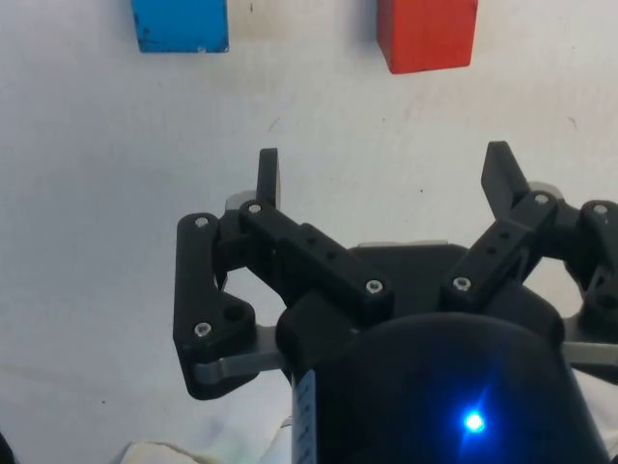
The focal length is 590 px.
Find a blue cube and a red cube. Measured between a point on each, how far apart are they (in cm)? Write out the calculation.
Blue cube: pixel (185, 26), depth ≈ 32.3 cm
Red cube: pixel (423, 34), depth ≈ 33.7 cm
Offset across the image ≈ 13.2 cm
Depth offset = 33.7 - 32.3 = 1.4 cm
Straight-line distance = sqrt(offset across the image^2 + depth offset^2) = sqrt(13.2^2 + 1.4^2) = 13.3 cm
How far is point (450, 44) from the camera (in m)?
0.34
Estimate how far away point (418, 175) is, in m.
0.47
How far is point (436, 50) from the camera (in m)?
0.34
